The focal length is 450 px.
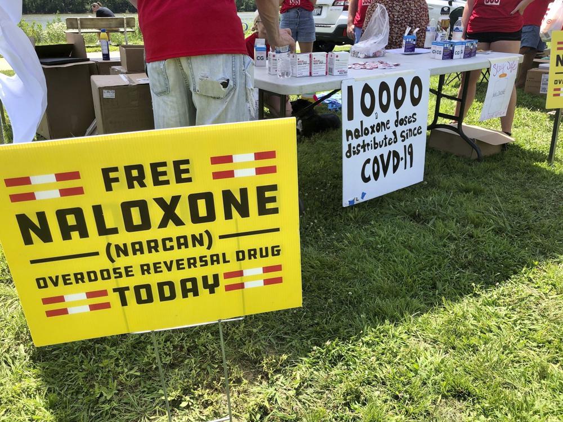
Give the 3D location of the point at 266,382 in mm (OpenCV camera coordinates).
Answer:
(-65, 721, 1875)

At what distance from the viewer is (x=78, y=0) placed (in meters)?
32.7

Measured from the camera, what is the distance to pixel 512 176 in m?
3.64

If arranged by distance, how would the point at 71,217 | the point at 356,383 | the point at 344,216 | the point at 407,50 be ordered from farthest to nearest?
the point at 407,50 > the point at 344,216 > the point at 356,383 > the point at 71,217

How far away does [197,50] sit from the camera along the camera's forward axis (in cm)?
203

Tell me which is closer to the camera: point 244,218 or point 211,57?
point 244,218

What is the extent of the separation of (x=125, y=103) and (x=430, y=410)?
2472 millimetres

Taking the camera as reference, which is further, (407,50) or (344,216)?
(407,50)

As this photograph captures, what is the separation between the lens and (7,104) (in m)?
3.12

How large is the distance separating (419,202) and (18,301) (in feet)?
8.54

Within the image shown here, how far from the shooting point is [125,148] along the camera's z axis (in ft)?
3.77

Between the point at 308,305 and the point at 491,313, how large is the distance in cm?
89

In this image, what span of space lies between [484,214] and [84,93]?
360 centimetres

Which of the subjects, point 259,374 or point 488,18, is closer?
point 259,374

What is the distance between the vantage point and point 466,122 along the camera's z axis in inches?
201

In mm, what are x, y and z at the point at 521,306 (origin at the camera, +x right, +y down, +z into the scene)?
(1200, 478, 2232)

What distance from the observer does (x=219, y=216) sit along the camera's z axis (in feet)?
4.15

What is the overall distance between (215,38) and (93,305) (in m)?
1.32

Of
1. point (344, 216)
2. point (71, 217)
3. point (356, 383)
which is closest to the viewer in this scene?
point (71, 217)

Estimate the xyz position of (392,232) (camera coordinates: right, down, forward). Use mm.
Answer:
(717, 136, 2873)

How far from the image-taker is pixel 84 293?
127 centimetres

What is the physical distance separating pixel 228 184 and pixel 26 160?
1.65ft

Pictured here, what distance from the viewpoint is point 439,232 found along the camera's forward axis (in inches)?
112
